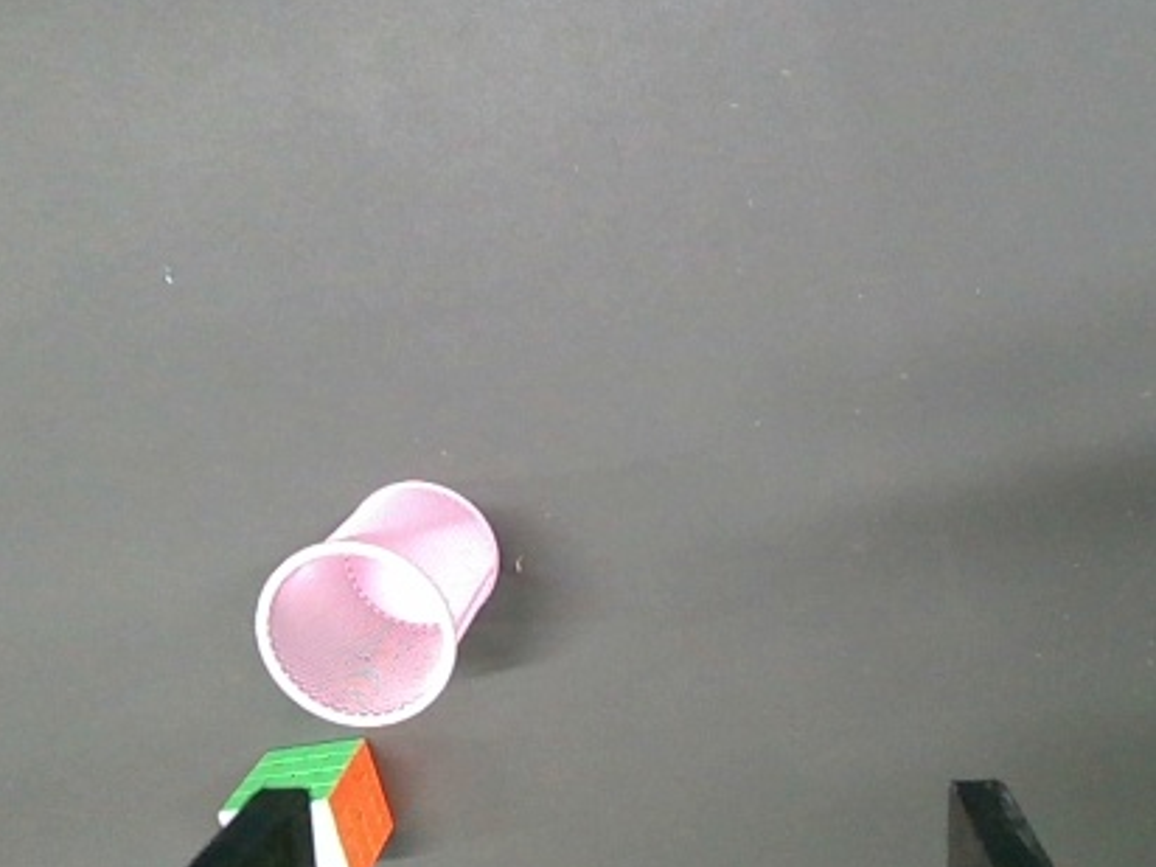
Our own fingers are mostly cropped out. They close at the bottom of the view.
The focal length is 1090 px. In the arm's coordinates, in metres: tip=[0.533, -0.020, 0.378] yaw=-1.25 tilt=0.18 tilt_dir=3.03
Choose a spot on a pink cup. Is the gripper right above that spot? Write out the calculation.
Pink cup: at (363, 621)
Going straight down, the gripper lands at: (741, 377)
Error right in the image ~ -0.186 m
Error up in the image ~ -0.112 m
Image right, in the arm's axes = (cos(yaw), sin(yaw)) = (cos(-1.25), sin(-1.25)) = (0.315, -0.949)
Image up, in the arm's axes = (-sin(yaw), cos(yaw)) = (0.949, 0.315)
Move = error right * image right + error up * image up = -0.186 * (0.315, -0.949) + (-0.112) * (0.949, 0.315) = (-0.165, 0.141) m
Target = tip + move = (0.533, -0.020) + (-0.165, 0.141) = (0.368, 0.121) m
Distance to move = sqrt((-0.165)**2 + 0.141**2) = 0.217 m
Lined up (within 0.02 m)? 0.217 >= 0.02, so no
